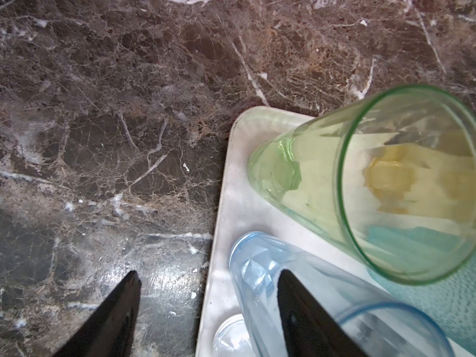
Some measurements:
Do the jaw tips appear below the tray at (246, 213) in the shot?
Yes.
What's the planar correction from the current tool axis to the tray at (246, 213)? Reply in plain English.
It's 4.3 cm to the right and 6.3 cm down.
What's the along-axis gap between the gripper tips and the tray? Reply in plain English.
11.7 cm along the approach axis.
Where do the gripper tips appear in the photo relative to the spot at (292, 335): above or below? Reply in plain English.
In the photo, the gripper tips are above the spot at (292, 335).
